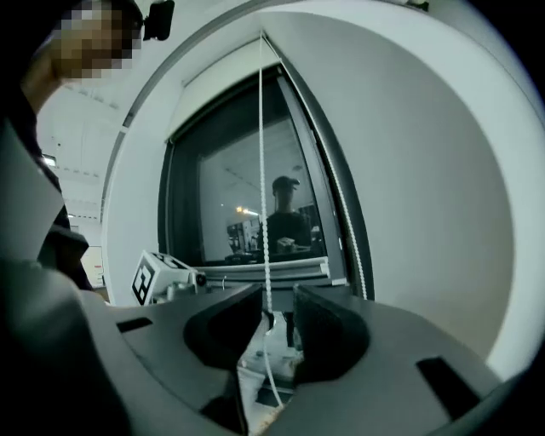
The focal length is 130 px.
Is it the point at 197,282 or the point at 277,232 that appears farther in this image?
the point at 277,232

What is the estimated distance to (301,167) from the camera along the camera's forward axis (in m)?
0.33

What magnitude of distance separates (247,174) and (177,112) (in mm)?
787

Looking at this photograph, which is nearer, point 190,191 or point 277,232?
point 277,232

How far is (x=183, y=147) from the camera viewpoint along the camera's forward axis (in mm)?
575

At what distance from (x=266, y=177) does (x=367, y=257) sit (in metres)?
0.32

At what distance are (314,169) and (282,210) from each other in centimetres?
13.5

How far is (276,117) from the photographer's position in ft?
1.23

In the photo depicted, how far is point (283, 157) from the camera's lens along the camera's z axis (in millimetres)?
356

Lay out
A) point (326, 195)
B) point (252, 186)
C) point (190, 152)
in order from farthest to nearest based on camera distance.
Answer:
1. point (190, 152)
2. point (252, 186)
3. point (326, 195)

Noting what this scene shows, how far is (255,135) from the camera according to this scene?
40.1cm

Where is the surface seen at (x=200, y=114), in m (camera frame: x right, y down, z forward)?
(-0.381, -0.539, 0.513)

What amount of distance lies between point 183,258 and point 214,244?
21.5cm

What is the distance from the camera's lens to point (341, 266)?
0.25 metres

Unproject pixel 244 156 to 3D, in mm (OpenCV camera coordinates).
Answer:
(-98, -208, 408)

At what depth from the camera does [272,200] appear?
358 mm

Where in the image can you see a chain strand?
(261,170)

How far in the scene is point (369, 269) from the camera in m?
0.20
